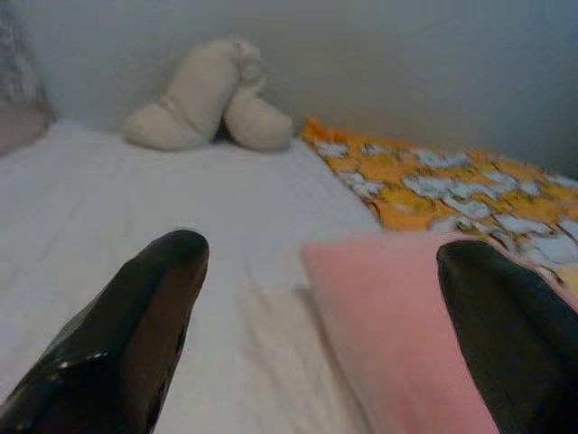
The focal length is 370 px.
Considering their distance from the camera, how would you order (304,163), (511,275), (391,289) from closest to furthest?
(511,275) < (391,289) < (304,163)

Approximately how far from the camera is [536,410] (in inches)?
2.53

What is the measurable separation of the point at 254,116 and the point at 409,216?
0.53 meters

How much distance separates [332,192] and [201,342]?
52.8 centimetres

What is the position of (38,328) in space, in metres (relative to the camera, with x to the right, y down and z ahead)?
(-0.264, 0.116, 0.381)

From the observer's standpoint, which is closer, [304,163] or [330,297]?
[330,297]

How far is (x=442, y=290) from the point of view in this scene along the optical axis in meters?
0.10

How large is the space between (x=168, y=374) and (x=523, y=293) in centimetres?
7.5

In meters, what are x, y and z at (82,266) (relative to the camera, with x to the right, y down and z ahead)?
(-0.279, 0.066, 0.487)

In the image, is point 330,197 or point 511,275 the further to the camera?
point 330,197

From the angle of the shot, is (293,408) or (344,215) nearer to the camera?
(293,408)

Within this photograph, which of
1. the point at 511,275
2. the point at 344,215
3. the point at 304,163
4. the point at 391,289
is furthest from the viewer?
the point at 304,163

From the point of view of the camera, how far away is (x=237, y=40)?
1.03 m

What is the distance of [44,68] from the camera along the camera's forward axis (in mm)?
1044

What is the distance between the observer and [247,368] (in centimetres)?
36.6

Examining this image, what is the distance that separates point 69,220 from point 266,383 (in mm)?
441

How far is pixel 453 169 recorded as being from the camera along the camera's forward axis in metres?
1.09

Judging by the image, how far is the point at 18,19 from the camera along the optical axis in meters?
0.97

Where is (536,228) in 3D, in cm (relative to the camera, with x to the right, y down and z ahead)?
(50.1, 2.4, 75.9)

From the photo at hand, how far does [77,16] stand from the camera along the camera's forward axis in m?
0.99

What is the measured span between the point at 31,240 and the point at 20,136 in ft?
1.82

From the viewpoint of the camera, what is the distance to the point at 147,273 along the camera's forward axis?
0.07m

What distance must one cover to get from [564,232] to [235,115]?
838 mm
